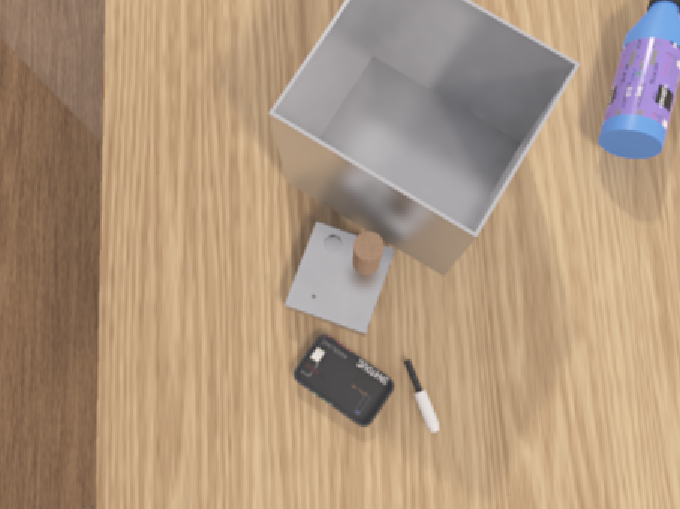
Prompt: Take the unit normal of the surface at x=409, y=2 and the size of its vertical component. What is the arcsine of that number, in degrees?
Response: 0

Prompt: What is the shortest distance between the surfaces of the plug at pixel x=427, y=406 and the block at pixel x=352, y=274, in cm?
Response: 4

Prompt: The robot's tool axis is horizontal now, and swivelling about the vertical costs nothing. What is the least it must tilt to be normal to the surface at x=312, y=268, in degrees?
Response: 90

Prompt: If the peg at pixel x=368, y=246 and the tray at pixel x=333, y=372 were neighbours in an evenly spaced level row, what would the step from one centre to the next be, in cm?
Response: 10

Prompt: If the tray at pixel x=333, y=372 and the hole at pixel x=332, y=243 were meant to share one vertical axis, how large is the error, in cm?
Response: 12

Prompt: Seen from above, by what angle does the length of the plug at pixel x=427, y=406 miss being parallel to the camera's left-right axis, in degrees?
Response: 69

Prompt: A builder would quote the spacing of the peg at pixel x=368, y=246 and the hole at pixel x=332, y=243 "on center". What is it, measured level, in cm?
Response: 3

